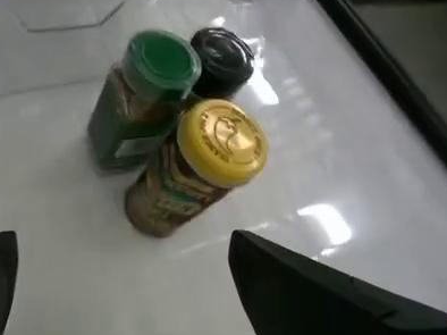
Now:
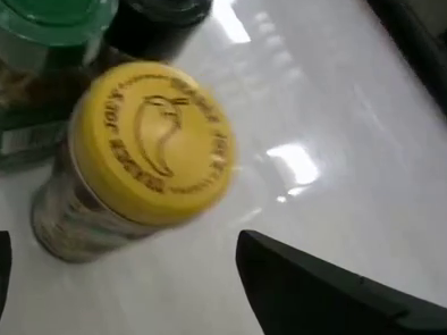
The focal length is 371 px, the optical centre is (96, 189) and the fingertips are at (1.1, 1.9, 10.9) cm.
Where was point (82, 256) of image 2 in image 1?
[162, 227]
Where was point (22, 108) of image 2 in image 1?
[137, 124]
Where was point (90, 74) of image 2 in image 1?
[179, 107]
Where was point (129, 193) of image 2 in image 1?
[211, 161]
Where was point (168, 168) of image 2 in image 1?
[231, 151]
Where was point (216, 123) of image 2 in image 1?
[256, 133]
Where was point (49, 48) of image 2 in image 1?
[163, 89]
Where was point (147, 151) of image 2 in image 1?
[220, 142]
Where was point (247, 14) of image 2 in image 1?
[277, 78]
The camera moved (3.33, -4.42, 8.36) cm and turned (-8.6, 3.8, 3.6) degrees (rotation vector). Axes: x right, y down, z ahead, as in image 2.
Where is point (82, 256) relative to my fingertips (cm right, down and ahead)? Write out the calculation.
Same point in image 1: (162, 227)
Lens distortion: small
With the camera's turn undone = (162, 227) rotated by (8.6, -3.8, -3.6) degrees = (137, 168)
Shift in y = 168 − 256 = -88 px
Pixels from centre = 168 − 189 = -21 px
Depth = (focal length × move down − pixels from centre × move ahead) ÷ shift = (371 × (-4.42) − (-21) × 8.36) ÷ (-88) = (-1639.82 − (-175.56)) ÷ (-88) = -1464.26 ÷ (-88) = 16.6 cm
Right of the camera = (x − centre x) × depth ÷ focal length = (82 − 96) × 16.6 ÷ 371 = -0.6 cm
Down from the camera = (y − centre y) × depth ÷ focal length = (256 − 189) × 16.6 ÷ 371 = 3.0 cm
Offset = (right, down, depth) − fingertips = (-0.6, 3.0, 16.6) − (1.1, 1.9, 10.9) = (-1.7, 1.1, 5.7) cm
Between the fingers? no
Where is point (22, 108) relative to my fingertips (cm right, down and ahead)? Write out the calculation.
Same point in image 1: (137, 124)
Lens distortion: small
With the camera's turn undone = (137, 124) rotated by (8.6, -3.8, -3.6) degrees = (107, 63)
Shift in x = 107 − 22 = 85 px
Pixels from centre = 107 − 96 = 11 px
Depth = (focal length × move right − pixels from centre × move ahead) ÷ shift = (371 × 3.33 − 11 × 8.36) ÷ 85 = (1235.43 − 91.96) ÷ 85 = 1143.47 ÷ 85 = 13.5 cm
Right of the camera = (x − centre x) × depth ÷ focal length = (22 − 96) × 13.5 ÷ 371 = -2.7 cm
Down from the camera = (y − centre y) × depth ÷ focal length = (108 − 189) × 13.5 ÷ 371 = -2.9 cm
Offset = (right, down, depth) − fingertips = (-2.7, -2.9, 13.5) − (1.1, 1.9, 10.9) = (-3.8, -4.8, 2.6) cm
Between the fingers? no
